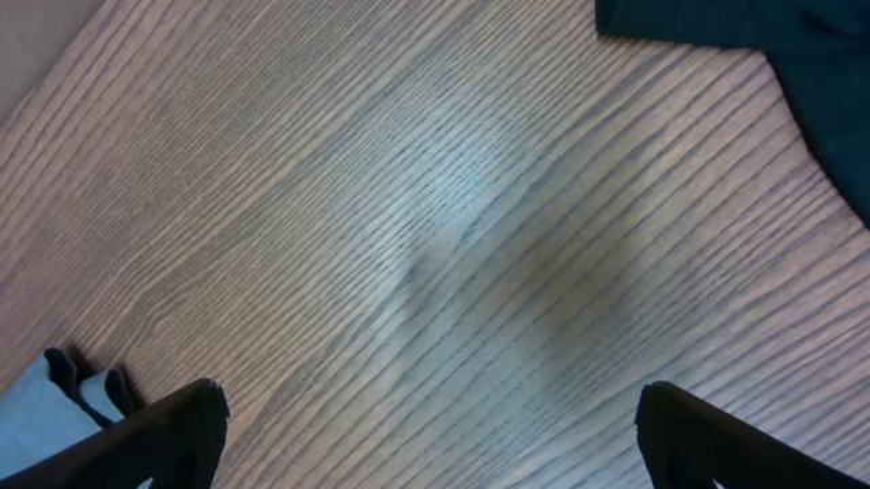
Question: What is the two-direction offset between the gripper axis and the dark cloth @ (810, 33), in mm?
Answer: 180 mm right; 75 mm up

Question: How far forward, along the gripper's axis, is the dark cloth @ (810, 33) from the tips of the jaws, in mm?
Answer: roughly 160 mm

